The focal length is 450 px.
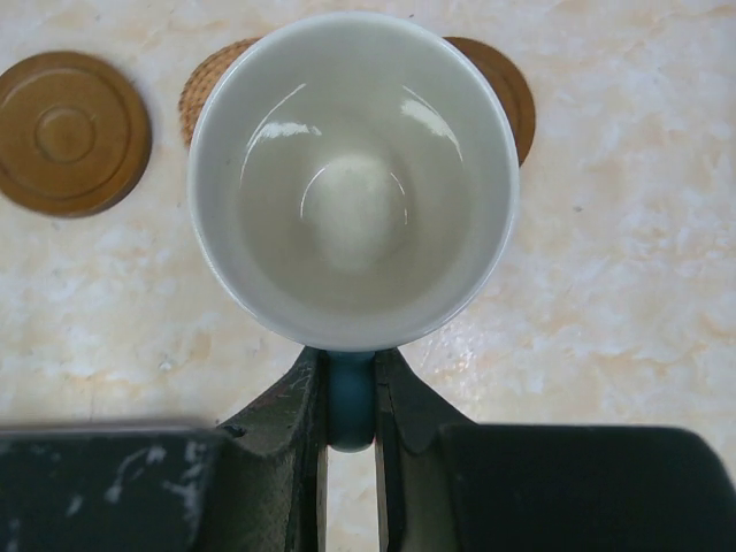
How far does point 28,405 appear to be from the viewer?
11.42 inches

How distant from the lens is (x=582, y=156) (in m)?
0.30

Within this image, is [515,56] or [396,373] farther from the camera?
[515,56]

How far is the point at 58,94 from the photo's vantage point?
0.29 m

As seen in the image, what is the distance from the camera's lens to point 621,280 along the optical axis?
300 mm

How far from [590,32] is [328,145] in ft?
0.90

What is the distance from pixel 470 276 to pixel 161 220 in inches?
9.84

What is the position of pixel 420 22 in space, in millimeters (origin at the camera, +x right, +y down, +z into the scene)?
(36, -176, 306)

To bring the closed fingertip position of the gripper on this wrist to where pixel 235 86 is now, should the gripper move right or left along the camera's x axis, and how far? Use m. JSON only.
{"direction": "left", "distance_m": 0.027}

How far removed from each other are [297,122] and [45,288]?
0.26m

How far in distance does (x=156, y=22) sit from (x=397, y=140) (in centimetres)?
26.7

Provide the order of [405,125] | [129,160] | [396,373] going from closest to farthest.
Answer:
1. [396,373]
2. [405,125]
3. [129,160]

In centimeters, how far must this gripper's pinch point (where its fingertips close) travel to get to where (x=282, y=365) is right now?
15.8

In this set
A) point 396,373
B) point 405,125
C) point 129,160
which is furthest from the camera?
point 129,160

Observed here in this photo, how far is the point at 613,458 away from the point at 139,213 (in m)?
0.32

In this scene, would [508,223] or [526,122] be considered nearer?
[508,223]

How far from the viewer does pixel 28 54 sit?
300 mm

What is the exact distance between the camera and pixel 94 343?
293 mm

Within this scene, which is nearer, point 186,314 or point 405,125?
point 405,125

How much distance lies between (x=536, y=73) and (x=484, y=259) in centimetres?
25.4

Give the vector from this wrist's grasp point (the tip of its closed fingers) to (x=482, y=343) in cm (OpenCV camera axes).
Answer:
(7.9, 2.2, 14.8)

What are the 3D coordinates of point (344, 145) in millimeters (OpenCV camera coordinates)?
(-7, -40, 135)

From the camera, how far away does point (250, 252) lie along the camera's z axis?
11.9cm

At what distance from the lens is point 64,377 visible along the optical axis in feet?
0.95

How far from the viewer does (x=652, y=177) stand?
30.4 centimetres

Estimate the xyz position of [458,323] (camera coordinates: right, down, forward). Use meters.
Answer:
(0.059, 0.029, 0.297)

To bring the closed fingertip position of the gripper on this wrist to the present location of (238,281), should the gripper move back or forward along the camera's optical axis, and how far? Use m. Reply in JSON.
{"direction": "back", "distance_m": 0.039}
